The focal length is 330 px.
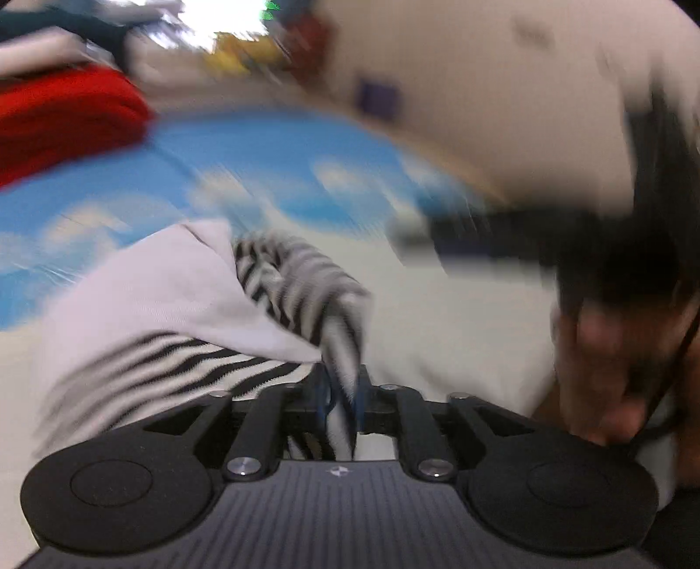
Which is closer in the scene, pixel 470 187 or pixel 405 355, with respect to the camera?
pixel 405 355

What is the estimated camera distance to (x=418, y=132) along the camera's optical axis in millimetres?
1384

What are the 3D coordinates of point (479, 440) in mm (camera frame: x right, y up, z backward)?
(32, -35, -66)

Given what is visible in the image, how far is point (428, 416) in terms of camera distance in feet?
0.27

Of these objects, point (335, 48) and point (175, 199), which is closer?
point (175, 199)

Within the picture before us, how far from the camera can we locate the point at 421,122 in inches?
53.28

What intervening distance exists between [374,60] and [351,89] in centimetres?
25.5

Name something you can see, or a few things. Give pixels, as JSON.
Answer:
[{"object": "black-and-white striped garment", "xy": [184, 324]}]

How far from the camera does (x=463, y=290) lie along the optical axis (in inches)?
19.68

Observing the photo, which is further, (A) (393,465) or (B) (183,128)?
(B) (183,128)

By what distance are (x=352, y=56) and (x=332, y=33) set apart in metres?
0.17

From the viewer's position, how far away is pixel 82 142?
571 millimetres

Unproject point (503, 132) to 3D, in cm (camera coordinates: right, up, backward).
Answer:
(64.7, 64.3, -107.6)

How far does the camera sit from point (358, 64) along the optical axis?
4.397ft

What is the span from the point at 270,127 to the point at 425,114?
2.439 feet

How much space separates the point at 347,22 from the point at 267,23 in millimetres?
535

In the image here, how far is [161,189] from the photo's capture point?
566 mm

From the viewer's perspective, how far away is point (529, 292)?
21.51 inches
